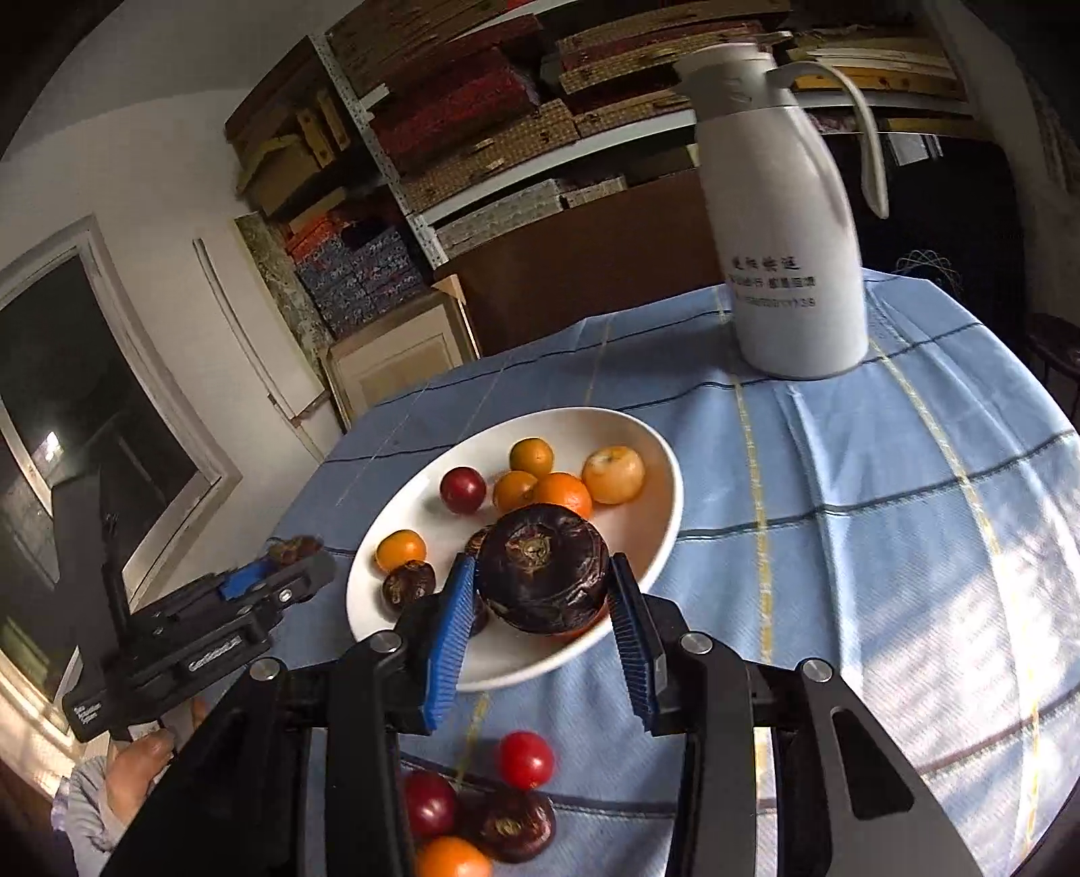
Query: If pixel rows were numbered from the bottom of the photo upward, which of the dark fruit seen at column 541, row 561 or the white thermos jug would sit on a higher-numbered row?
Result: the white thermos jug
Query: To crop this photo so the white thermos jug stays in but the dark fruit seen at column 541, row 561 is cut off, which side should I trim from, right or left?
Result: left
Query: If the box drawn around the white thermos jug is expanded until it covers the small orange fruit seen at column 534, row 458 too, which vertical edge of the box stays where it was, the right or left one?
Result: right
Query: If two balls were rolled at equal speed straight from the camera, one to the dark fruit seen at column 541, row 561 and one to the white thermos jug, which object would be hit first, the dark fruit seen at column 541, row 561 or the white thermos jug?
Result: the dark fruit
